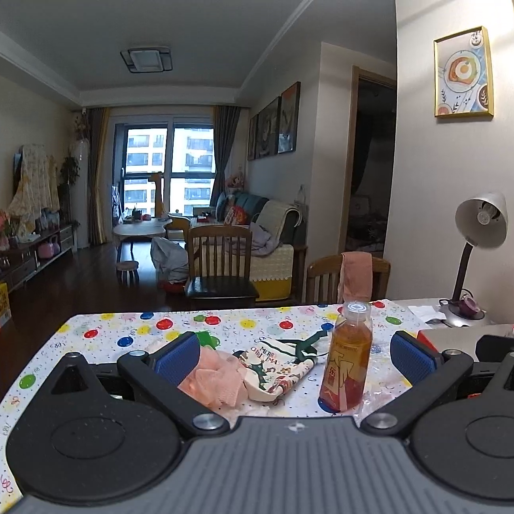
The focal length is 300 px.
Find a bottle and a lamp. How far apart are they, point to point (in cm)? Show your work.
Bottle: at (352, 336), depth ~ 41.0 cm
Lamp: at (481, 216), depth ~ 59.7 cm
Offset across the image ~ 42.0 cm
Depth offset = 59.7 - 41.0 = 18.7 cm
Distance = sqrt(offset across the image**2 + depth offset**2) = sqrt(42.0**2 + 18.7**2) = 46.0 cm
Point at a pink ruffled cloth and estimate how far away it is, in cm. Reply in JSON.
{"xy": [216, 382], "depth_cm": 37.8}
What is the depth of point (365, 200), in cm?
426.3
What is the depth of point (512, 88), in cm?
64.0
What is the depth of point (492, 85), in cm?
71.1
